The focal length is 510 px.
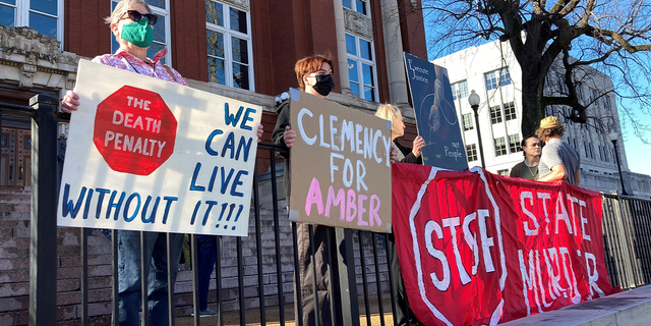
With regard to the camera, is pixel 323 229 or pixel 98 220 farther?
pixel 323 229

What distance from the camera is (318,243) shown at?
3.50m

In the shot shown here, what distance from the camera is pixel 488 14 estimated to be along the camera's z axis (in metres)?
13.0

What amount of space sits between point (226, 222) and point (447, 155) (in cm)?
308

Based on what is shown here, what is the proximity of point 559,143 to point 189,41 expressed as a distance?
50.7 ft

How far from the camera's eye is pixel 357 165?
3.52 meters

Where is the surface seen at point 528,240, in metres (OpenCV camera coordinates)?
(1.97, 0.76, 4.91)

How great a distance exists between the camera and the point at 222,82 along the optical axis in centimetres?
1938

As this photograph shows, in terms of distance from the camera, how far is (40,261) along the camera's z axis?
2.17m

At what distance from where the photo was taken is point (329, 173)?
10.8 ft

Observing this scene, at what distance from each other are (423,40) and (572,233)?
21.7 m

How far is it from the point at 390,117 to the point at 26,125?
13.5 metres

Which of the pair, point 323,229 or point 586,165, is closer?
point 323,229

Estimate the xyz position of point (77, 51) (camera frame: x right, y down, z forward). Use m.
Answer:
(-7.55, -3.39, 15.41)

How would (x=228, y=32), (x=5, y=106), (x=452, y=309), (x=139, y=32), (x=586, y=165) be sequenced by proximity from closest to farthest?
(x=5, y=106) → (x=139, y=32) → (x=452, y=309) → (x=228, y=32) → (x=586, y=165)

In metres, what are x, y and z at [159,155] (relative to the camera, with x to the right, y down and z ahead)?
(-0.84, -0.04, 2.55)

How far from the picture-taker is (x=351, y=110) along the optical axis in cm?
360

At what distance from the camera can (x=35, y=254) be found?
218 centimetres

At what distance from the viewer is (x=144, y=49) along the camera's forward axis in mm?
3342

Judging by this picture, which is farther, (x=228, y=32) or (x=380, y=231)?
(x=228, y=32)

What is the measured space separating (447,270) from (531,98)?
34.1 feet

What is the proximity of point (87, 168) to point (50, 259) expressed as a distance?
1.38ft

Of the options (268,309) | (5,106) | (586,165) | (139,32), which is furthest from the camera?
(586,165)
